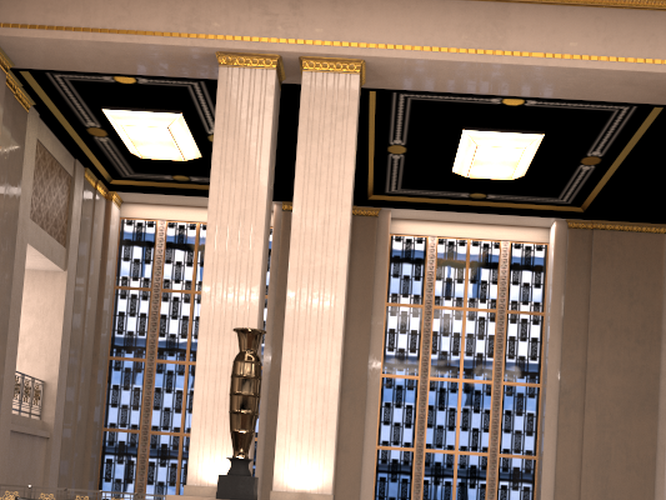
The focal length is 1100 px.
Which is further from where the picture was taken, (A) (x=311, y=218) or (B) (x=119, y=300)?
(B) (x=119, y=300)

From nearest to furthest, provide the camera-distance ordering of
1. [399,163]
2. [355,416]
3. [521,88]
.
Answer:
[521,88] → [399,163] → [355,416]

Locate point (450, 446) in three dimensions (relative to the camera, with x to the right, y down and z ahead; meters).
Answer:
(2.17, 3.61, 19.98)

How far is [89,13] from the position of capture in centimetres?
1389

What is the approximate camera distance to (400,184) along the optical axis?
19339mm

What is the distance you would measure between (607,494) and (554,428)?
4.92 feet

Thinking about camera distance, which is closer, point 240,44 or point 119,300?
point 240,44

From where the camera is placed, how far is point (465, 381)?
66.4ft

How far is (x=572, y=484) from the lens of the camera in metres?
19.2

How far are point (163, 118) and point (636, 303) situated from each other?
356 inches

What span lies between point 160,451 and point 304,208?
838cm

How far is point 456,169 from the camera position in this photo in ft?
59.1

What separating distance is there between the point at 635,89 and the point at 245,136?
4.87m

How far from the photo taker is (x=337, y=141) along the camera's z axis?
13628 mm

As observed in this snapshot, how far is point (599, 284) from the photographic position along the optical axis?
19.9 m

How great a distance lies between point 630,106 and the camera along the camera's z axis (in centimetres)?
1510

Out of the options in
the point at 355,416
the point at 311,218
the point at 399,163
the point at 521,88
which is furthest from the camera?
the point at 355,416

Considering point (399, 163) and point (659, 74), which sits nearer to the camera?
point (659, 74)

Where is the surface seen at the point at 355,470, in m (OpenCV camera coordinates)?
(0.40, 3.92, 19.34)

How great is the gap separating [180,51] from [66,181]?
17.1 ft

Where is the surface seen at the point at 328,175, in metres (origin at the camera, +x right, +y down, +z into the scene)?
(-0.06, -0.88, 13.54)

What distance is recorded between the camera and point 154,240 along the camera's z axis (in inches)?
827

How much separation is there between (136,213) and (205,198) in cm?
152
